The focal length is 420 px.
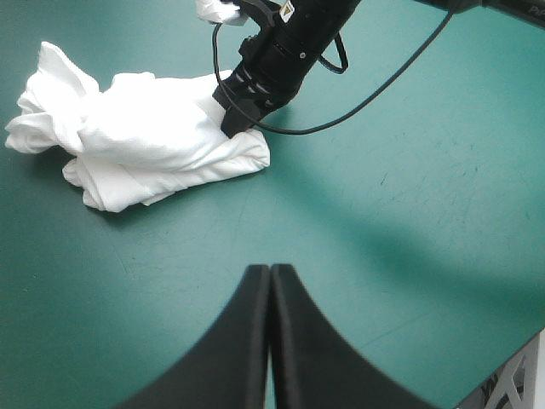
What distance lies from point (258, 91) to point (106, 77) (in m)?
0.21

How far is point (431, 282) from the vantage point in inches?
17.92

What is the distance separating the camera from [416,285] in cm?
45.2

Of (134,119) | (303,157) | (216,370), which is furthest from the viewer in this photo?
(303,157)

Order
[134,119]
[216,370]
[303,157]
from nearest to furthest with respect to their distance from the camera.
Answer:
[216,370], [134,119], [303,157]

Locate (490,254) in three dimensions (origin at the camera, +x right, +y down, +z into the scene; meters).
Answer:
(0.249, 0.080, 0.480)

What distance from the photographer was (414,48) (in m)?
0.60

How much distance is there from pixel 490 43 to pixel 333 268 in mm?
431

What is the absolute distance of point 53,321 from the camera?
1.266ft

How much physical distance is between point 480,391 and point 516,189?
0.787 ft

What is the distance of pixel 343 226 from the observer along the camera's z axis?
0.47 metres

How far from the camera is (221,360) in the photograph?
7.2 centimetres

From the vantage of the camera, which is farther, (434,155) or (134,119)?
(434,155)

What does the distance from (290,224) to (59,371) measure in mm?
254

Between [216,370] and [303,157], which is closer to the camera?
[216,370]

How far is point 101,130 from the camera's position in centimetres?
36.5

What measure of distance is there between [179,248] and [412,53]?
417 mm

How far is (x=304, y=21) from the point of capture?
35.4cm

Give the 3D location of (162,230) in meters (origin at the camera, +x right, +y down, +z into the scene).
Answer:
(-0.110, 0.049, 0.435)

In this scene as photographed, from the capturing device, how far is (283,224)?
458 mm

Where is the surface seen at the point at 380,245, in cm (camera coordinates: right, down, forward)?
(12.2, 6.9, 46.4)

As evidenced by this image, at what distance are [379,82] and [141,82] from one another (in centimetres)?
30.6
